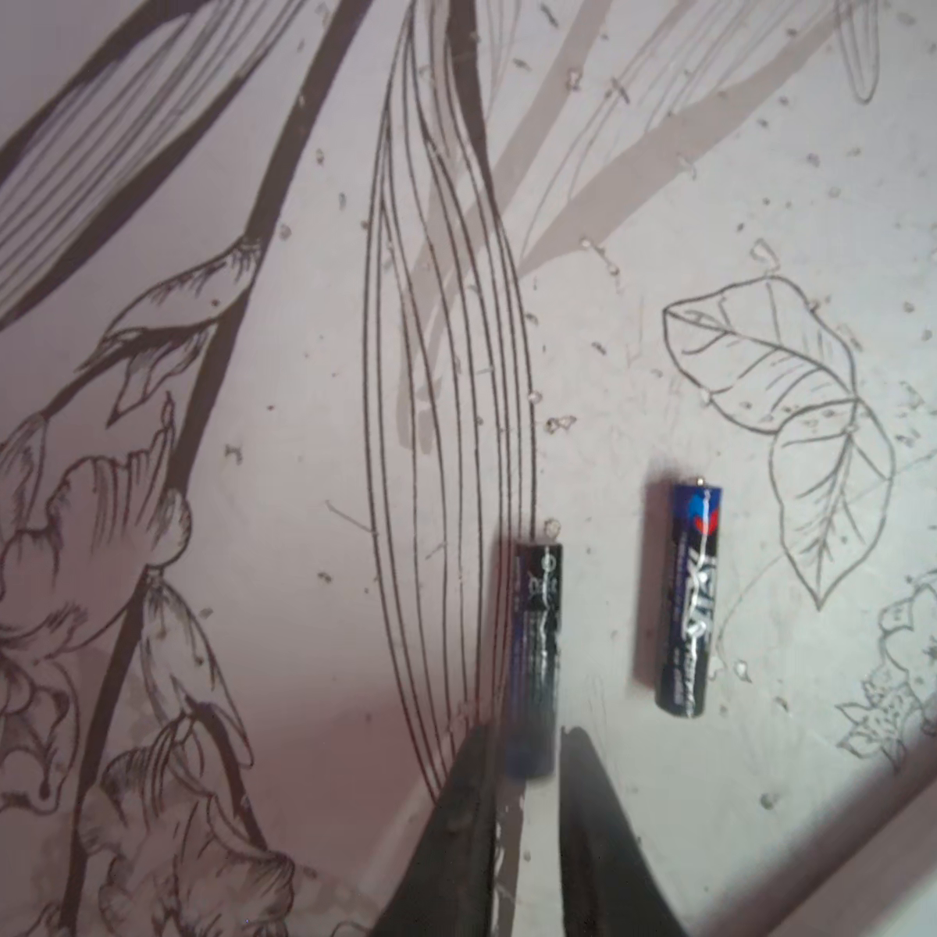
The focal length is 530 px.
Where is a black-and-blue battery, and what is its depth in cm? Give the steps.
Location: (693, 499)
Edge pixels: (680, 716), (699, 478)
Apparent span = √((699 - 680)² + (716 - 478)²) = 239 px
True span ≈ 4.4 cm
Depth = focal length × true span / apparent span = 530 × 4.4 / 239 = 9.8 cm
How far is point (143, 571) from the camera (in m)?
0.11
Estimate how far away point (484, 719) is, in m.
0.11
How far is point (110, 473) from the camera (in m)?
0.11
